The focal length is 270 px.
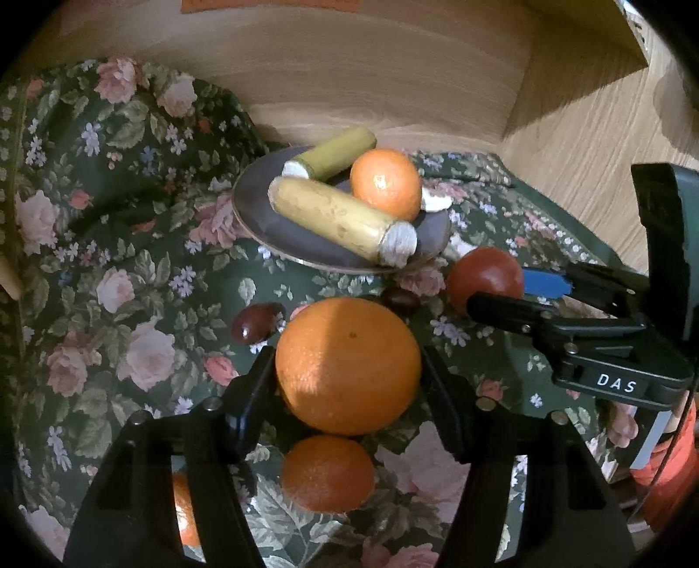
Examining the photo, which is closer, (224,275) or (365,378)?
(365,378)

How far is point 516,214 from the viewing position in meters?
0.301

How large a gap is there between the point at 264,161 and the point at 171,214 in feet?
0.339

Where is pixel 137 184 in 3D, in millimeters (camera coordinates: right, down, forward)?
(-176, -84, 161)

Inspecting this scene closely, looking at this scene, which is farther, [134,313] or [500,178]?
[500,178]

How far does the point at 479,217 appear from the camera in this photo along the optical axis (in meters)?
0.272

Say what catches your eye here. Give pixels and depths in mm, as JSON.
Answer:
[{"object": "large orange", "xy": [347, 365], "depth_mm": 91}, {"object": "flowered cloth", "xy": [131, 262], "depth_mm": 153}]

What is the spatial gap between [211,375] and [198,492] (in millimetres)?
89

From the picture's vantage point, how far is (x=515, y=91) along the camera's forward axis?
0.302 m

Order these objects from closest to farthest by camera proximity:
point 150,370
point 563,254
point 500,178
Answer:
point 150,370 < point 563,254 < point 500,178

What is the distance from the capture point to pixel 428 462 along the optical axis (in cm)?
10.7

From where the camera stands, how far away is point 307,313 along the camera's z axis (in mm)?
110

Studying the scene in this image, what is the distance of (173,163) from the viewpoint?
180mm

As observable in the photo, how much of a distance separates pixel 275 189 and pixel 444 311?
0.148m

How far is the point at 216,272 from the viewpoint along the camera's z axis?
0.168 m

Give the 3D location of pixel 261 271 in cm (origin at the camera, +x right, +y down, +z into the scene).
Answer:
(-5.8, -0.8, 17.3)

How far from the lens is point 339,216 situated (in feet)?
0.527

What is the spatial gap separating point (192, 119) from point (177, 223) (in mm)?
103
